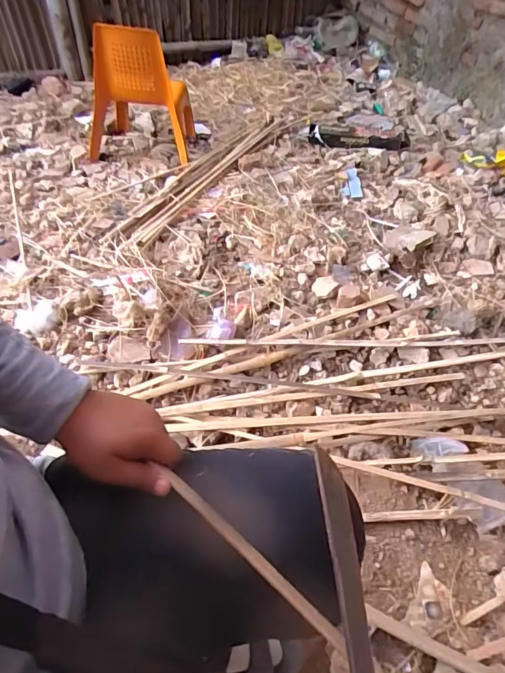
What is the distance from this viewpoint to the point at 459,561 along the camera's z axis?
77.1cm

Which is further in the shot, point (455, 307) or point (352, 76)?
point (352, 76)

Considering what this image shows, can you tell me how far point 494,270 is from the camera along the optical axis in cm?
127.4

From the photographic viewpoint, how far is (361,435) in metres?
0.859

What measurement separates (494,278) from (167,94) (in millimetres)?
1137

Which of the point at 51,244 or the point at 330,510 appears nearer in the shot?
the point at 330,510

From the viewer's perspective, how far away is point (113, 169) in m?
1.480

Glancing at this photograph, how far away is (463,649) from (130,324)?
2.797ft

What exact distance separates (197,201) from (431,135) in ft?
3.678

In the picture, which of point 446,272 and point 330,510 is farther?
point 446,272

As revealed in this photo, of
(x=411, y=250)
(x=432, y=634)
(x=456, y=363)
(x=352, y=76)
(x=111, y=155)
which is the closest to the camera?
(x=432, y=634)

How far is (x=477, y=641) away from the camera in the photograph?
680 millimetres

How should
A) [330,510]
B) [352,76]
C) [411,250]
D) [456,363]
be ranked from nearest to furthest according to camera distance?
[330,510], [456,363], [411,250], [352,76]

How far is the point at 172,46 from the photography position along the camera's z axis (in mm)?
1999

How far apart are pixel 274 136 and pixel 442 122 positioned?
77.2 cm

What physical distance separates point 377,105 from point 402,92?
7.37 inches

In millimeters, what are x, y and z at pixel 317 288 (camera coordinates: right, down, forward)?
(168, -123, 1127)

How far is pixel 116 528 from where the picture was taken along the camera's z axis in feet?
1.610

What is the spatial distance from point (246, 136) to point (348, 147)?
1.286ft

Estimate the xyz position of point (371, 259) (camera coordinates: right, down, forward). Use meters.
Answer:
(0.338, -0.219, 1.247)

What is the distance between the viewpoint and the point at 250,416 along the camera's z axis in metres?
0.903

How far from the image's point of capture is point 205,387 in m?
0.934

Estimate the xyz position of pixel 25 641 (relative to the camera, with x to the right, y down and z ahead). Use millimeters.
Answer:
(-120, 162, 232)
